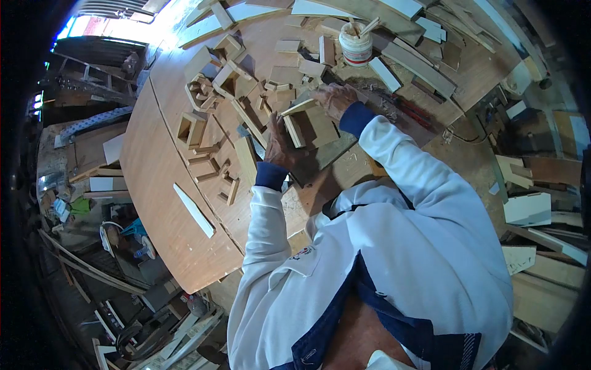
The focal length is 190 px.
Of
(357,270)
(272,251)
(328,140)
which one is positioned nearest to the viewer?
(357,270)

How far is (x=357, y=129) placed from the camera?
33.3 centimetres

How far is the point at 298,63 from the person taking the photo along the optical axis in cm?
46.4

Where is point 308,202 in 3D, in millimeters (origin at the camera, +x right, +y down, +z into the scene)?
(8, 31, 552)

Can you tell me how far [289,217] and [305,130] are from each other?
26.9 cm

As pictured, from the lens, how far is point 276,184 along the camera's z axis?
410mm

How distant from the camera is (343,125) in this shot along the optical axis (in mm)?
345

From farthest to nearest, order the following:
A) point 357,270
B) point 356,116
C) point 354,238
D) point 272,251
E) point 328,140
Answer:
point 328,140, point 272,251, point 356,116, point 354,238, point 357,270

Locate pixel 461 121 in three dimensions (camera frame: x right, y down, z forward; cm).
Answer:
(107.4, -48.5, 91.0)

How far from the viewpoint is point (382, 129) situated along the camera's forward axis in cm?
31.2

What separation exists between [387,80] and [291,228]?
0.517m

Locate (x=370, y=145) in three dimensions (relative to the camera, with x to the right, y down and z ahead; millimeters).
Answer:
(121, -85, 334)

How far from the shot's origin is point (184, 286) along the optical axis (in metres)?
0.941

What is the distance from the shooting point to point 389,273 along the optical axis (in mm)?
170

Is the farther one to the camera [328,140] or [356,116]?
[328,140]

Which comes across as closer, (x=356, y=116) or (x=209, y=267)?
(x=356, y=116)

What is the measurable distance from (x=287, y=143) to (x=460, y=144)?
126.0 centimetres

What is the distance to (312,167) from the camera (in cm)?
48.4

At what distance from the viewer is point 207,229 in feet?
2.318

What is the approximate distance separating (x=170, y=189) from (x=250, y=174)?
1.760 ft

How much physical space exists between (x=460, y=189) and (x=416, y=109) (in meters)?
0.274

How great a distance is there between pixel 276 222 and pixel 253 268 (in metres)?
0.116

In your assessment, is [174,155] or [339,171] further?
[174,155]
